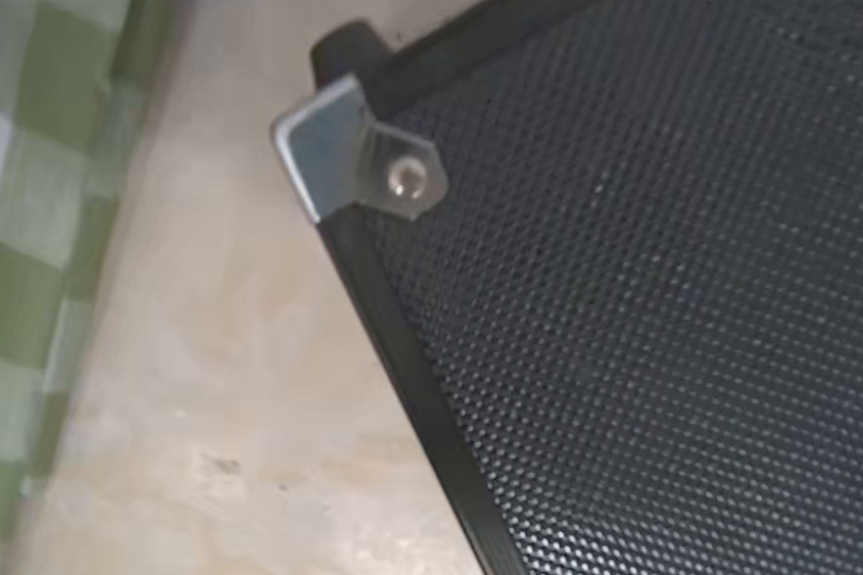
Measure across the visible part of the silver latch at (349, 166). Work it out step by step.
Actual size ≈ 1.8 cm
Edges: (300, 199), (403, 130)
Size in pixels = √((403 - 300)² + (199 - 130)²) = 124 px
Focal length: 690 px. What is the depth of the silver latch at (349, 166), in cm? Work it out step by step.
Depth = focal length × actual size / size in pixels = 690 × 1.8 / 124 = 10.0 cm
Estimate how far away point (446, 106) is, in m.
0.103
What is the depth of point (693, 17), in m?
0.101
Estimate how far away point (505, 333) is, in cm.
11.1
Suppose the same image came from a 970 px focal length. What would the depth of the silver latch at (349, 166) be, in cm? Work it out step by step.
Depth = focal length × actual size / size in pixels = 970 × 1.8 / 124 = 14.1 cm
